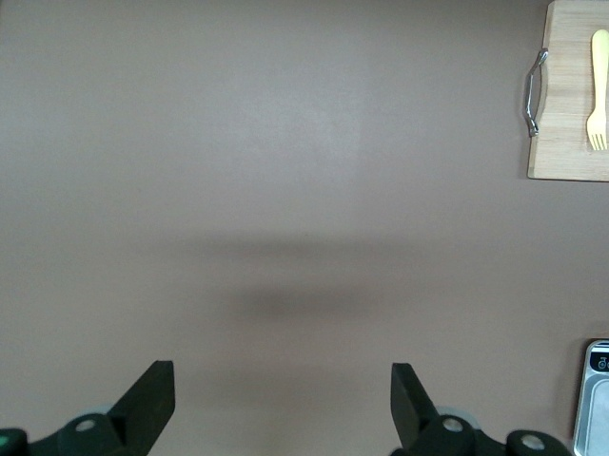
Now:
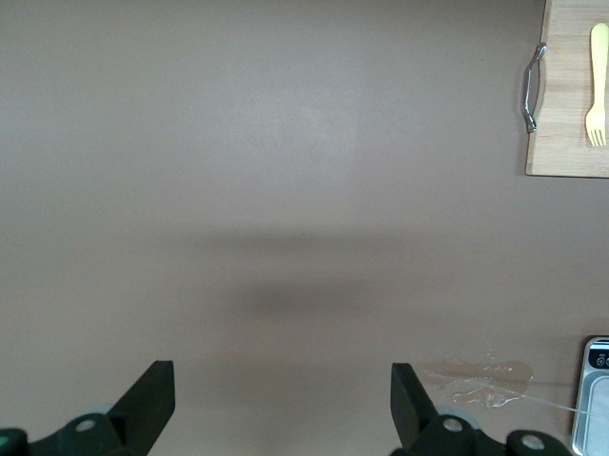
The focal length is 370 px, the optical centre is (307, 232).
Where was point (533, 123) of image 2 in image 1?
[535, 127]
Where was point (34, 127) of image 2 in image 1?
[42, 127]
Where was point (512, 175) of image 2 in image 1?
[513, 178]
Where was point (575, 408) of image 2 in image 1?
[576, 410]
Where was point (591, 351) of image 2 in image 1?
[592, 355]
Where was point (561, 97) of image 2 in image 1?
[563, 101]
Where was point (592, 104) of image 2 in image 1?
[593, 109]
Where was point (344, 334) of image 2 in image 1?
[347, 335]
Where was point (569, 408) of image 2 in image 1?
[570, 411]
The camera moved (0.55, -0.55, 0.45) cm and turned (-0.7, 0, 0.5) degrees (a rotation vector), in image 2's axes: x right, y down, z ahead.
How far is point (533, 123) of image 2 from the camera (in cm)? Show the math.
Match in image 1: (535, 127)
Lens distortion: small
Without the rotation = (535, 127) rotated by (0.7, 0, -0.5) degrees = (535, 120)
Disparity in y = 120 − 123 = -3 px, too small to triangulate
Estimated depth ≈ 51.5 cm
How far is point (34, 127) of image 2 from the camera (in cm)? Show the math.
Match in image 1: (42, 127)
Lens distortion: small
Without the rotation = (42, 127) rotated by (0.7, 0, -0.5) degrees = (40, 124)
Disparity in x = 40 − 34 = 6 px, too small to triangulate
Estimated depth ≈ 51.4 cm
